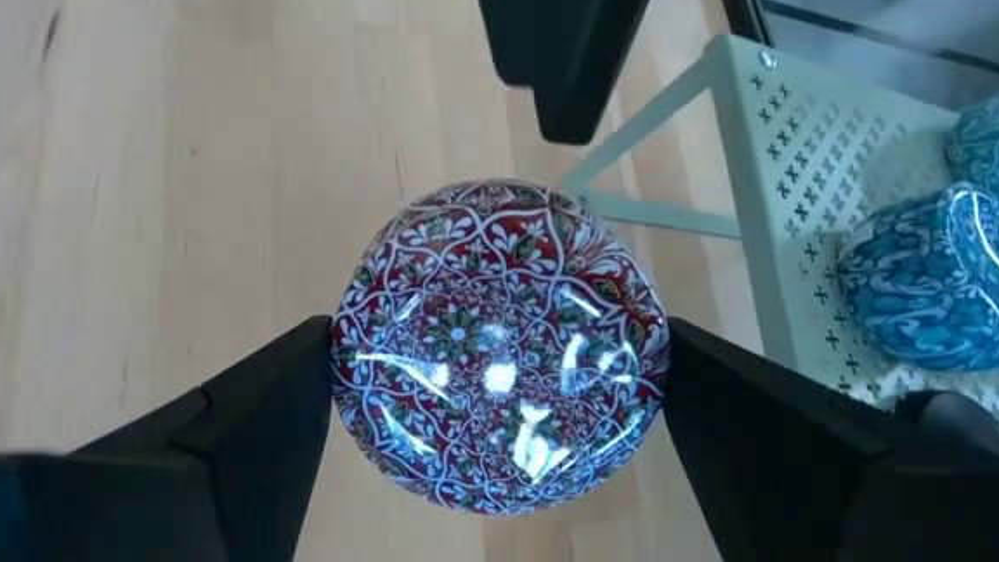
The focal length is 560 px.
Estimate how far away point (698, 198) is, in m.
0.397
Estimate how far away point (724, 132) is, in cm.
22.9
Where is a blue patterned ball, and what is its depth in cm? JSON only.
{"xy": [920, 264], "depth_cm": 18.0}
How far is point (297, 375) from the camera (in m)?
0.082
